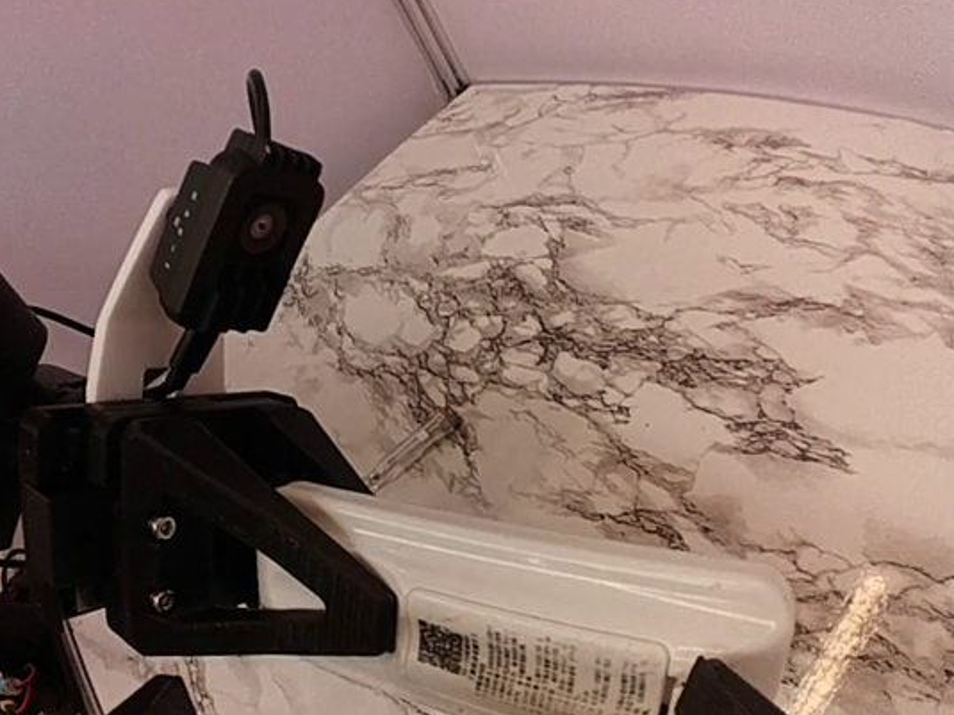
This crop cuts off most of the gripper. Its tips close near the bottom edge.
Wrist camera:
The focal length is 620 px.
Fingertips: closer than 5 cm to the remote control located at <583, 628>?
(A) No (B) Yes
B
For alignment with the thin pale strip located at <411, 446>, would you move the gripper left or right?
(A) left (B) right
A
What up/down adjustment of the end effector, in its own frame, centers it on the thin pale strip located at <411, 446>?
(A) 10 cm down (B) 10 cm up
A
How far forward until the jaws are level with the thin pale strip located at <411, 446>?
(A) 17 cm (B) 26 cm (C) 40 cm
B
